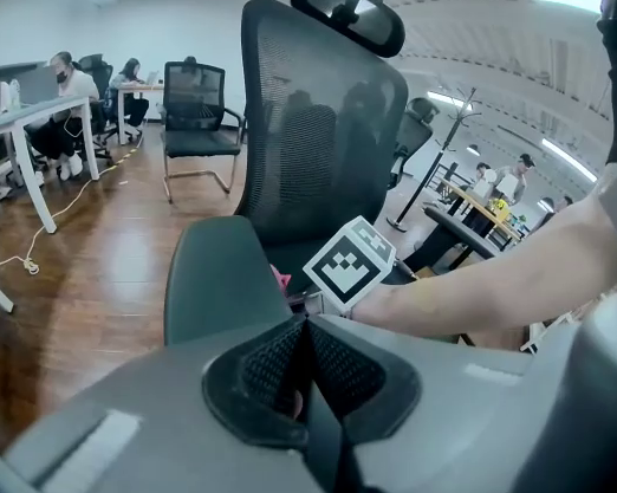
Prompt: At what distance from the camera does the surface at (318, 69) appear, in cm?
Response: about 26.0cm

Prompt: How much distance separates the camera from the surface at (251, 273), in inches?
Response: about 5.1in

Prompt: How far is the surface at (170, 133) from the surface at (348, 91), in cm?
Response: about 123.5cm

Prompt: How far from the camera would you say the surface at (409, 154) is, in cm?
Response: about 128.7cm

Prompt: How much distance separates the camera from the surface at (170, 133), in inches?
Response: about 34.2in

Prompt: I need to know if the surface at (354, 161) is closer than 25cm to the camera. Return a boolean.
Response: false

